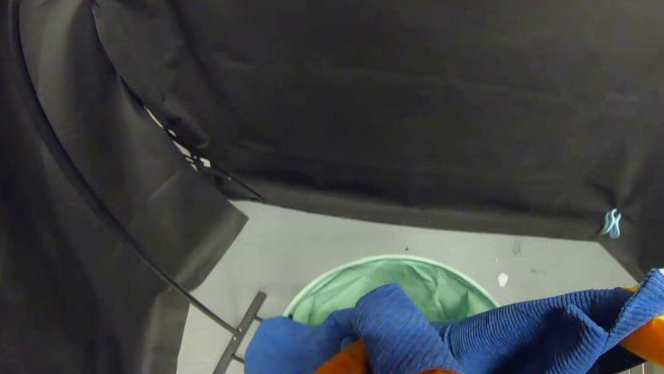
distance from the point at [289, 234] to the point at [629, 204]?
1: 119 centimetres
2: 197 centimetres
1
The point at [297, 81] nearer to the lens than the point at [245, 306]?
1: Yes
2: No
1
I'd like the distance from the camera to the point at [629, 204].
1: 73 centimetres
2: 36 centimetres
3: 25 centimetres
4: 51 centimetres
1
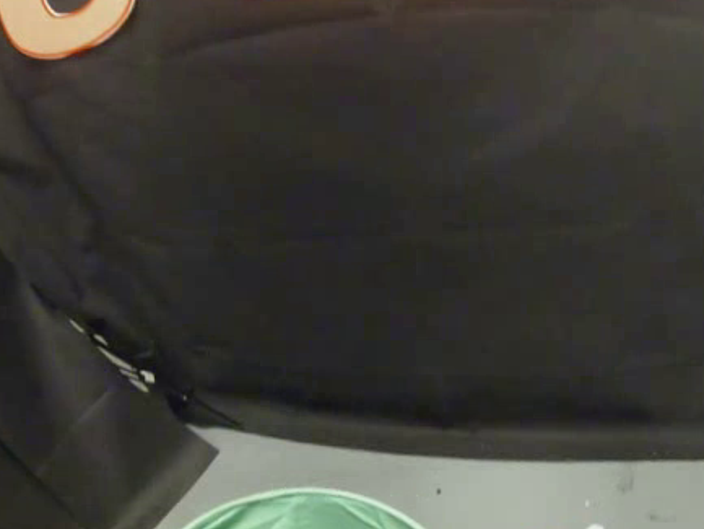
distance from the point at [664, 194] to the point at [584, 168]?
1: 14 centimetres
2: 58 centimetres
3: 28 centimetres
1
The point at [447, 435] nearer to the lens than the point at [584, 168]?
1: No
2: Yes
1
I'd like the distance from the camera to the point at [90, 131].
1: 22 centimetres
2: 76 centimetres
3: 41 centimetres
2
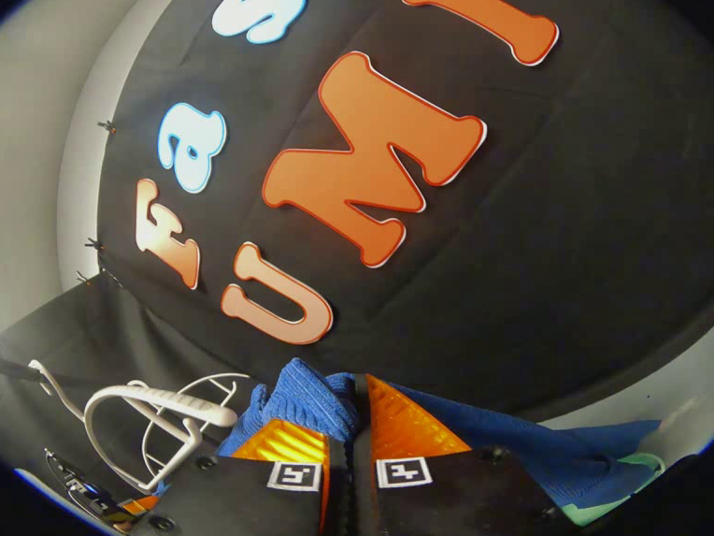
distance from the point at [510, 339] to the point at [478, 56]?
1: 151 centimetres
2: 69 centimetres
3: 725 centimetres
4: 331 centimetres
2
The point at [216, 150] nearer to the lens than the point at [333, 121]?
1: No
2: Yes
1
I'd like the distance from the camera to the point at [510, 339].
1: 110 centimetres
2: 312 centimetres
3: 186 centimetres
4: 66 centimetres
4
